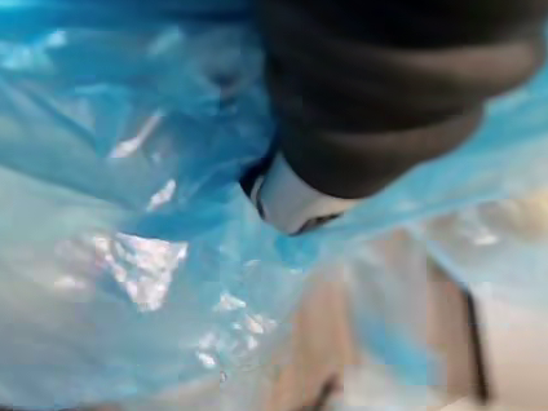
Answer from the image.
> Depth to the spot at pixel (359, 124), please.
Its depth is about 2.7 in.
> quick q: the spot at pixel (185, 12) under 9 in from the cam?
yes
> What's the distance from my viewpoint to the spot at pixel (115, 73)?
Roughly 4.0 in from the viewpoint.
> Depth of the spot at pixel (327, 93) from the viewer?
About 2.5 in.
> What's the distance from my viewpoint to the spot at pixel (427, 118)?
Its depth is about 2.6 in.
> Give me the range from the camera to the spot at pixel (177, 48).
Maybe 3.8 in.
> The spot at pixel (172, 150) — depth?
About 4.5 in from the camera.
